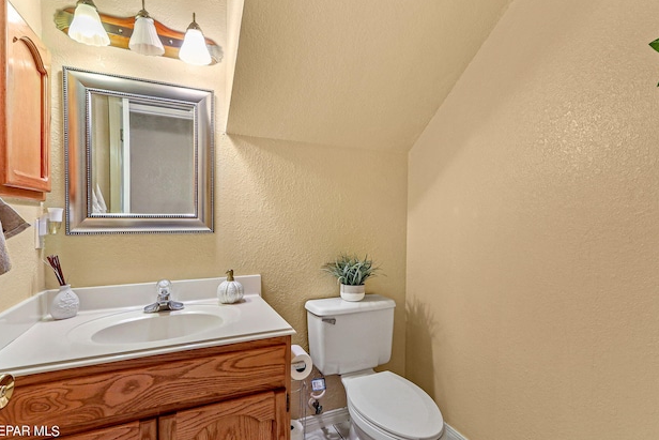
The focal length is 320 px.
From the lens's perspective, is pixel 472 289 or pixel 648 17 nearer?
pixel 648 17

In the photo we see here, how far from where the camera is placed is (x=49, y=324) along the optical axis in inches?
43.9

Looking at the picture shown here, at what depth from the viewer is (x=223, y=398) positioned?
39.9 inches

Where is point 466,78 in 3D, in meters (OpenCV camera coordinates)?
(0.66, -0.68, 1.52)

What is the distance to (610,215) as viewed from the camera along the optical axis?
102 centimetres

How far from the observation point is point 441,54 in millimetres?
1434

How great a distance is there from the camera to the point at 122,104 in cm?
134

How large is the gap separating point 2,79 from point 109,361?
2.69 feet

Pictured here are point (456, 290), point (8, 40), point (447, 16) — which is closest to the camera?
point (8, 40)

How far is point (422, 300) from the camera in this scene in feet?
5.97

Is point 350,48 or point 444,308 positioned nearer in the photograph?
point 350,48

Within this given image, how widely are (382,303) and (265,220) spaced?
740 millimetres

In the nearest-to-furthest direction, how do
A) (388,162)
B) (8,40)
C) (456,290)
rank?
(8,40) → (456,290) → (388,162)

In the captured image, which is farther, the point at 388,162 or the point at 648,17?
the point at 388,162

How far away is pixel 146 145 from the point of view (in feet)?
4.51

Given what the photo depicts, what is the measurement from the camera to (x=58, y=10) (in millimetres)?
1237

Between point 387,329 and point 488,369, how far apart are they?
48 cm

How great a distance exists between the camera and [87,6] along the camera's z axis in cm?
118

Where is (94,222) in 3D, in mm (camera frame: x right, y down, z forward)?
(-972, 9, 1298)

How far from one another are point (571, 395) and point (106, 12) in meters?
2.33

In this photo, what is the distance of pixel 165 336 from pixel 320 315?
0.67 metres

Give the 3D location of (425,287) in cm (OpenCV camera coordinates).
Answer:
(54, 38, 179)

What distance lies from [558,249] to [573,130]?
1.41 ft
